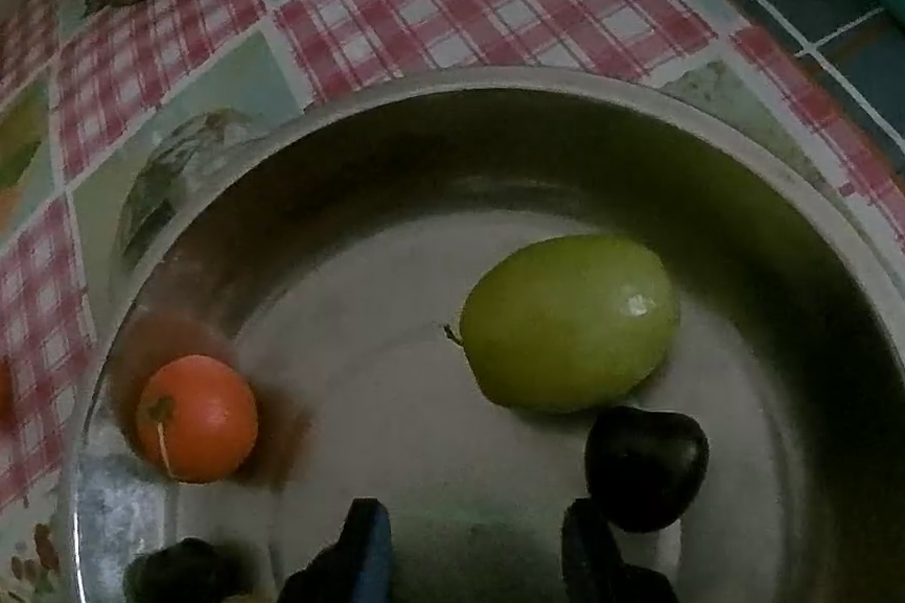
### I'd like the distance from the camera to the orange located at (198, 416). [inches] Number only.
6.3

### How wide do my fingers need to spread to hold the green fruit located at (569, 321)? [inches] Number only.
1.9

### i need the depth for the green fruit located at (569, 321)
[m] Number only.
0.131

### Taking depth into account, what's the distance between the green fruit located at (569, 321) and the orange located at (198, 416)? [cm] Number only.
10.0

